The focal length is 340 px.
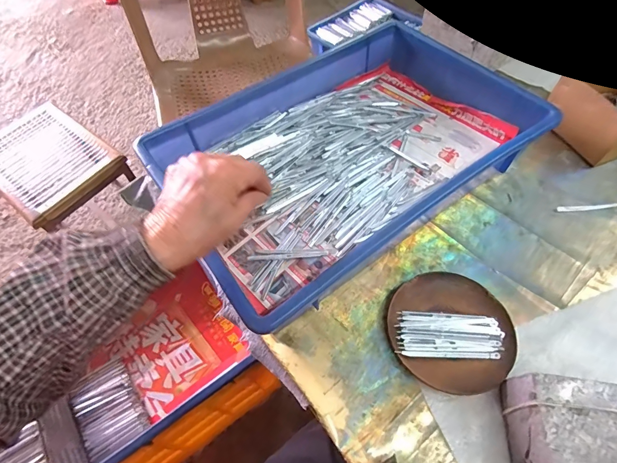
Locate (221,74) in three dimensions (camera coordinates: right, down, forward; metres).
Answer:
(-0.214, -0.386, 0.845)

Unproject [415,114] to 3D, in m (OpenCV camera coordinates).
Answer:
(0.156, -0.172, 0.504)

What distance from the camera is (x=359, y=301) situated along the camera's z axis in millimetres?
369

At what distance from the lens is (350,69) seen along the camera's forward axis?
0.526 meters

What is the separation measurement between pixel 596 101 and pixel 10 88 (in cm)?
192.3

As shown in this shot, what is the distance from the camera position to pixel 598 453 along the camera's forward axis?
23.8 centimetres

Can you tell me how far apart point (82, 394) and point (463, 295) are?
615 mm

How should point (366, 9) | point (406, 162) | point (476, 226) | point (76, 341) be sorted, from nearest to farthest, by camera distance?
1. point (76, 341)
2. point (476, 226)
3. point (406, 162)
4. point (366, 9)

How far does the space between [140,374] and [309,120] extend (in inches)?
20.05

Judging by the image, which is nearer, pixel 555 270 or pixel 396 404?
pixel 396 404

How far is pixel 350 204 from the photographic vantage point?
42.2cm

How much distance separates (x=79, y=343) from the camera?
0.235 meters

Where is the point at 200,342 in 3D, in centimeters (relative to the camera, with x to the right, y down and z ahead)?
(-19.3, 19.9, 61.7)

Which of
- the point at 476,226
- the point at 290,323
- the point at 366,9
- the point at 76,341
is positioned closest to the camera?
the point at 76,341

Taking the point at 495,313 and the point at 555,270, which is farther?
the point at 555,270

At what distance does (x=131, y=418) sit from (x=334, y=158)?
51.7 centimetres

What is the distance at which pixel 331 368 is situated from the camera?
334 millimetres

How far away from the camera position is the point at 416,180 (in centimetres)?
44.0

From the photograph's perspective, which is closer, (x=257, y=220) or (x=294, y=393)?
(x=294, y=393)

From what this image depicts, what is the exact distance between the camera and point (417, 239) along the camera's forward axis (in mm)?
402

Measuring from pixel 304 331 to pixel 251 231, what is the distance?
136mm

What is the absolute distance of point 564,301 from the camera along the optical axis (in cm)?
35.8

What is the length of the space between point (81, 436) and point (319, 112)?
0.616 metres
